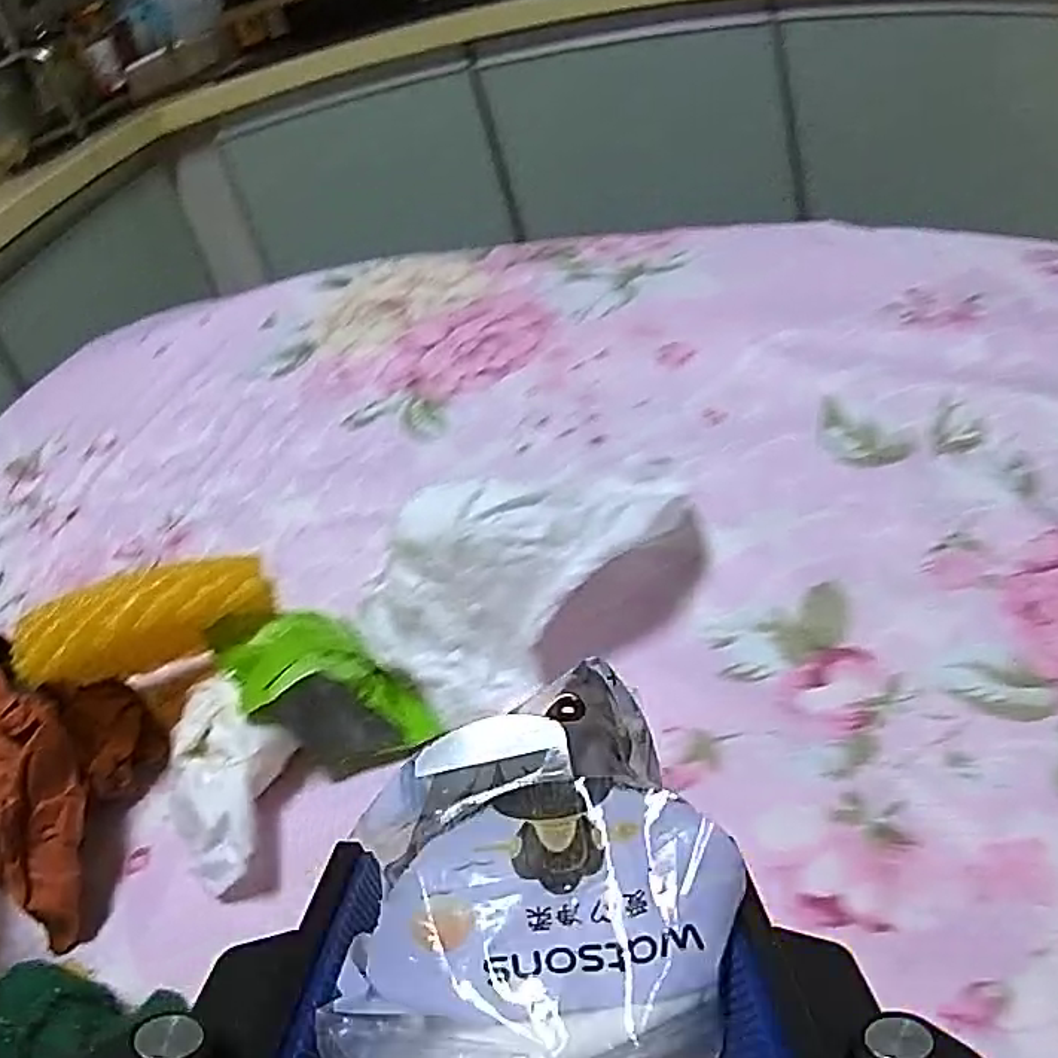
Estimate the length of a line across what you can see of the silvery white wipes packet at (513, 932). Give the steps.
Actual size ≈ 3.9 cm
Edge pixels: (379, 913), (721, 963)
Apparent size = √((721 − 379)² + (963 − 913)²) = 346 px
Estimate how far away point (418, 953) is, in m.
0.096
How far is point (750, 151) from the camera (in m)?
0.967
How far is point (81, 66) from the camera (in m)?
1.079
